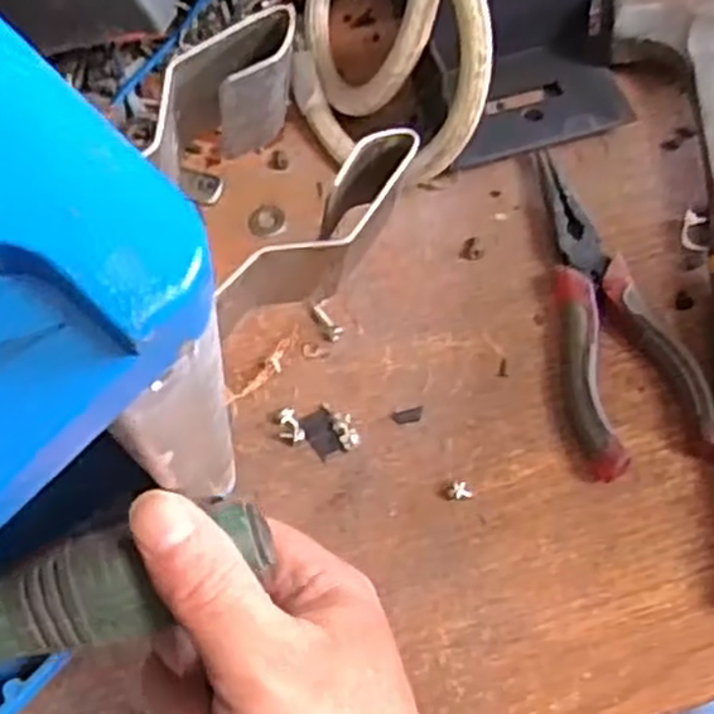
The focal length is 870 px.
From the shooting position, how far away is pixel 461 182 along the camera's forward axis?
41.5 centimetres

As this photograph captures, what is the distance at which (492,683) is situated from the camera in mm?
319

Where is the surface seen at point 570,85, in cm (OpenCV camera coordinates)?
(10.2, -12.8, 42.1)

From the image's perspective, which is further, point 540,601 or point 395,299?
point 395,299

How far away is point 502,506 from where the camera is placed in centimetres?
34.9

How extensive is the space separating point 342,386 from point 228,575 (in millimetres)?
158

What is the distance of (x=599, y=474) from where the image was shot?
1.128ft

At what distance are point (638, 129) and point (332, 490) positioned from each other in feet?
0.739

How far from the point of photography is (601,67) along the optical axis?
16.93 inches

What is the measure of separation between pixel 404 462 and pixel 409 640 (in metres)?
0.072

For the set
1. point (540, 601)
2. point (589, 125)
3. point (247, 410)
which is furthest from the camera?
point (589, 125)

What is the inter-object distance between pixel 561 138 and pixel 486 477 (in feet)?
0.542

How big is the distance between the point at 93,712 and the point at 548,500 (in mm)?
193

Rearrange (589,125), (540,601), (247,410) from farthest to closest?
(589,125) → (247,410) → (540,601)

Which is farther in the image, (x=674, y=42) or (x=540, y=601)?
(x=674, y=42)

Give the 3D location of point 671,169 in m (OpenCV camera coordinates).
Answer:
(0.147, -0.086, 0.405)

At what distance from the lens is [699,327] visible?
364mm

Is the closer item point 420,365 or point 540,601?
point 540,601

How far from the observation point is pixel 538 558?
34.1 cm

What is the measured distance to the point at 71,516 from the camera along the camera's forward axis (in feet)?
0.804

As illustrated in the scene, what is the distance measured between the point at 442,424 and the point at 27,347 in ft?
0.872

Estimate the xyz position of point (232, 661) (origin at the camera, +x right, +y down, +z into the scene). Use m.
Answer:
(-0.031, 0.077, 0.216)

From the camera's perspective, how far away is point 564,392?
36.0cm
